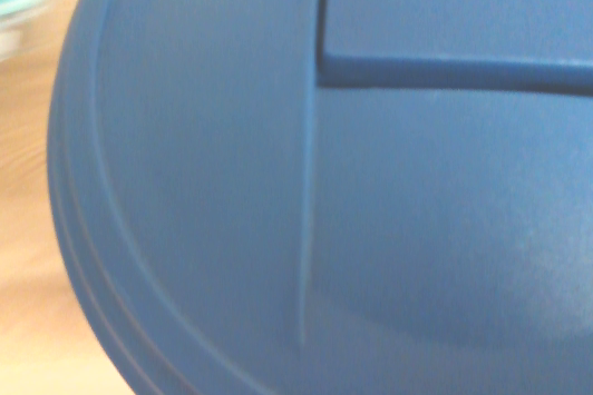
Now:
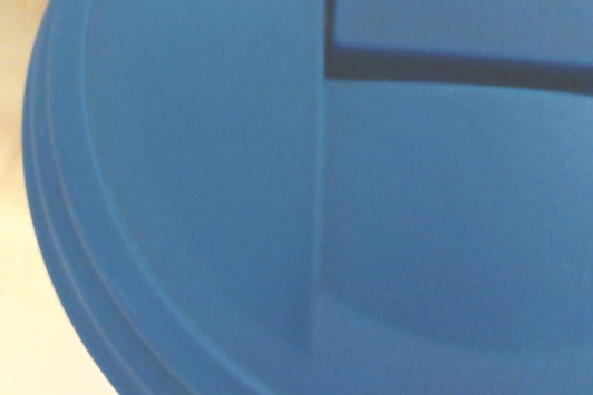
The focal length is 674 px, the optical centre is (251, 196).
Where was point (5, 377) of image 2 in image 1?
out of view
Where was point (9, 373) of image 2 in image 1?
out of view
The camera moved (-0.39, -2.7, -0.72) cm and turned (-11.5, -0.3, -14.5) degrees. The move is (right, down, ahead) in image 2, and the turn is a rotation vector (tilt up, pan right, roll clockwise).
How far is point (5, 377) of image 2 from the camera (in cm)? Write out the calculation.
In image 1: out of view, so can't triangulate
Depth by eye ≈ 37.5 cm
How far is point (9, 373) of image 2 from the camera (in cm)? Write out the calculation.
In image 1: out of view, so can't triangulate
Depth by eye ≈ 37.5 cm
